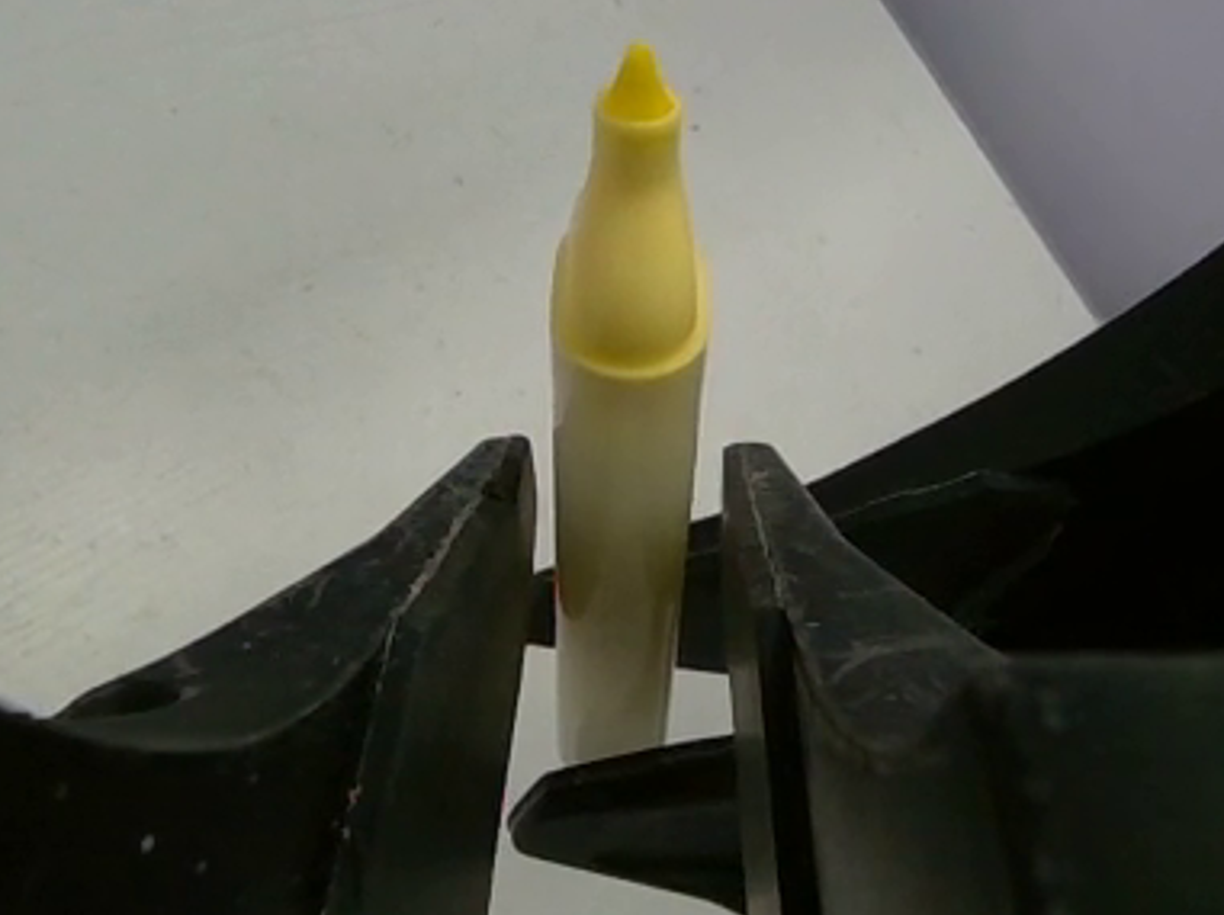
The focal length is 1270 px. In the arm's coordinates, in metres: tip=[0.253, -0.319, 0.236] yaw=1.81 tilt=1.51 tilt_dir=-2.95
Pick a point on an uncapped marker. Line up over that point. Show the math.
Uncapped marker: pixel (624, 280)
Going straight down, the gripper lands at: (90, 825)
Gap right in the image ~ -0.027 m, after correcting for the viewing angle (in raw pixels, the point is right of the landing spot)
Gap up in the image ~ -0.008 m, after correcting for the viewing angle (in raw pixels, the point is above the landing spot)
Image right, in the arm's axes = (cos(yaw), sin(yaw)) = (cos(1.81), sin(1.81)) = (-0.237, 0.972)
Image up, in the arm's axes = (-sin(yaw), cos(yaw)) = (-0.972, -0.237)
Move = gap right * image right + gap up * image up = -0.027 * (-0.237, 0.972) + (-0.008) * (-0.972, -0.237) = (0.014, -0.024) m
New position = tip + move = (0.253, -0.319) + (0.014, -0.024) = (0.267, -0.343) m
Length of the move = sqrt(0.014**2 + (-0.024)**2) = 0.028 m
Lined up already (within 0.02 m)? 0.028 >= 0.02, so no
